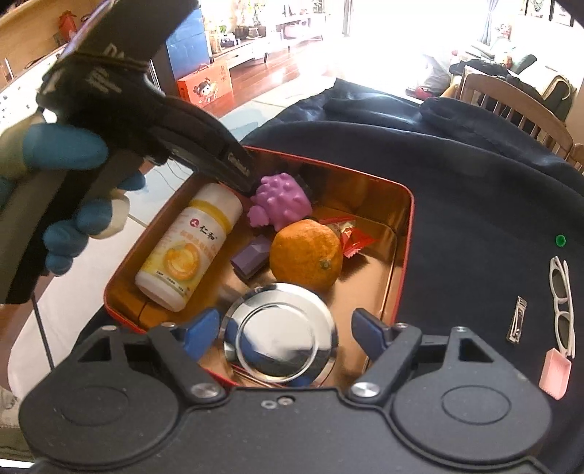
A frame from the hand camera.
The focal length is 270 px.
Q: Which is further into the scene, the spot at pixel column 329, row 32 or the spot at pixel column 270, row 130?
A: The spot at pixel column 329, row 32, it's more distant.
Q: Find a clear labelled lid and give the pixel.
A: I don't see any clear labelled lid in this image.
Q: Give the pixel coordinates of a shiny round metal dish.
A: column 278, row 335
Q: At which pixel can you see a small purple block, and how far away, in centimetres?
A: column 252, row 257, 22 cm
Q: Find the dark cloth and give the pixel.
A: column 474, row 204
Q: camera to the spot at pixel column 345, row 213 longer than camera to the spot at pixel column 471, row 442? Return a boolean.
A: true
